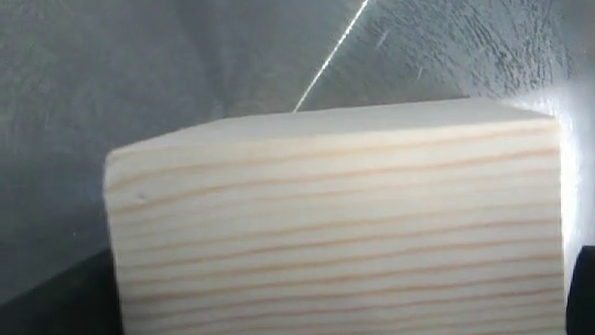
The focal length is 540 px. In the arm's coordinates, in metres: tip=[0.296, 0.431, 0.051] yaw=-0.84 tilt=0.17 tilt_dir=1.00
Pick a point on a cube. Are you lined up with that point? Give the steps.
Cube: pixel (343, 293)
Spot straight below the gripper: (358, 311)
Offset right in the picture ≈ -0.002 m
Offset up in the picture ≈ 0.017 m
Picture right, in the arm's axes = (cos(yaw), sin(yaw)) = (cos(-0.84), sin(-0.84)) = (0.667, -0.745)
Picture up, in the arm's axes = (-sin(yaw), cos(yaw)) = (0.745, 0.667)
Move = offset right × picture right + offset up × picture up = -0.002 × (0.667, -0.745) + 0.017 × (0.745, 0.667) = (0.011, 0.013) m
Target = tip + move = (0.296, 0.431) + (0.011, 0.013) = (0.307, 0.444) m
Distance to move = √(0.011² + 0.013²) = 0.017 m
Lined up (within 0.02 m)? 0.017 < 0.02, so yes
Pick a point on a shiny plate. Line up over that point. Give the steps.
Shiny plate: pixel (166, 28)
Spot straight below the gripper: (358, 311)
Offset right in the picture ≈ -0.061 m
Offset up in the picture ≈ 0.062 m
Picture right, in the arm's axes = (cos(yaw), sin(yaw)) = (cos(-0.84), sin(-0.84)) = (0.667, -0.745)
Picture up, in the arm's axes = (-sin(yaw), cos(yaw)) = (0.745, 0.667)
Move = offset right × picture right + offset up × picture up = -0.061 × (0.667, -0.745) + 0.062 × (0.745, 0.667) = (0.006, 0.087) m
Target = tip + move = (0.296, 0.431) + (0.006, 0.087) = (0.302, 0.518) m
Distance to move = √(0.006² + 0.087²) = 0.087 m
Lined up to begin with (within 0.02 m)? 0.087 ≥ 0.02, so no
